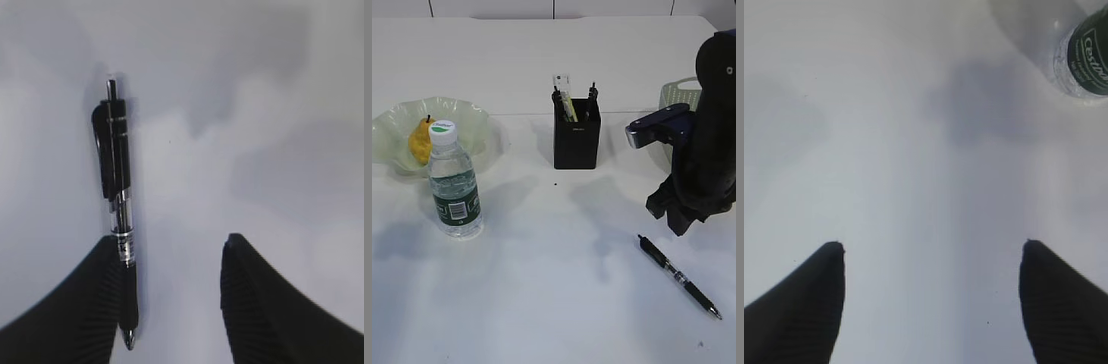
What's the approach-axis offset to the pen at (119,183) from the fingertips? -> Approx. 6.1 centimetres
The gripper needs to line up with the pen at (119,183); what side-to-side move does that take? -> Left by 2.3 centimetres
